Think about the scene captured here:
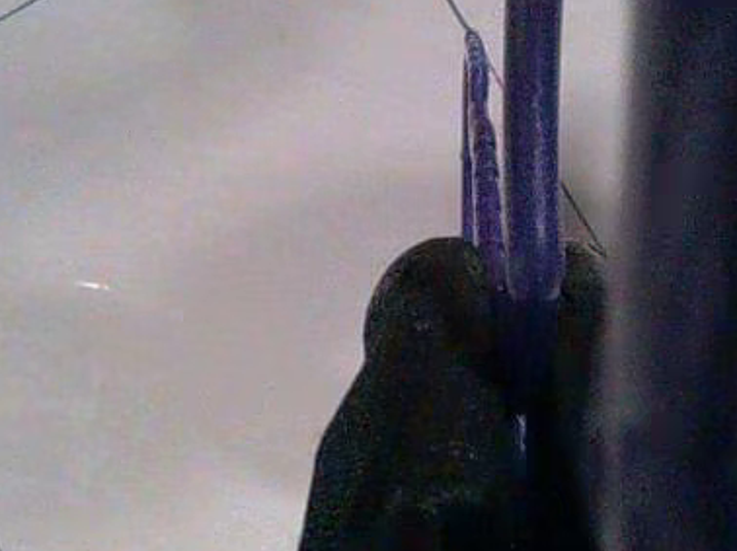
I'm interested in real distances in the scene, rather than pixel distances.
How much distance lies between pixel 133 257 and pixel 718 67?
0.674 m

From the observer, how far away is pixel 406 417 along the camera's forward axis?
0.212 feet

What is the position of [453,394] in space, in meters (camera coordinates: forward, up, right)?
(0.066, -0.010, 0.007)

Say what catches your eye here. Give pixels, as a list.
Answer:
- purple hanger (529, 51)

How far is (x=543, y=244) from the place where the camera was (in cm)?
7.9

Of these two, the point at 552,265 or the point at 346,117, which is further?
the point at 346,117

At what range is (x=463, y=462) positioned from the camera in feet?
0.202

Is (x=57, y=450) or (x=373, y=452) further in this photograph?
(x=57, y=450)

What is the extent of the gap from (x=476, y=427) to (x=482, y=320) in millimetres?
12

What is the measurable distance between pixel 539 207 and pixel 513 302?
0.040 feet

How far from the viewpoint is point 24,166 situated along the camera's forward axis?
2.480 feet

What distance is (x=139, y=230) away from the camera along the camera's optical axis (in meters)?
0.721

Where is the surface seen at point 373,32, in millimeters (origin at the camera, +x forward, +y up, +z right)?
(701, 219, 3)

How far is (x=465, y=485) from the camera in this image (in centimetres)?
6.0

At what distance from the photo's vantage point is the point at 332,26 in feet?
2.329

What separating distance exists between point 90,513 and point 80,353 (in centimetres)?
13.5

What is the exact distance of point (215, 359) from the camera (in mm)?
691
